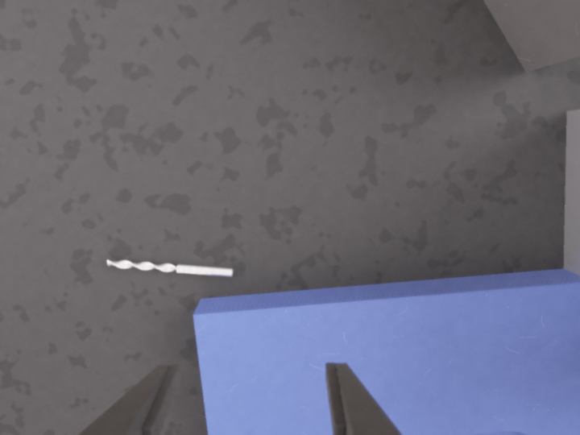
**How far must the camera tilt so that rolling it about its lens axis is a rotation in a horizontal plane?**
approx. 10 degrees

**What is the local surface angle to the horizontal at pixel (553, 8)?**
approx. 90 degrees

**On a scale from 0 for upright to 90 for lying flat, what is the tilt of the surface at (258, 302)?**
approx. 0 degrees

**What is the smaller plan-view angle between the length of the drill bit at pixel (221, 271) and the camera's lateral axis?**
approx. 5 degrees

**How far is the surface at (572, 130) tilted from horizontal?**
approx. 90 degrees

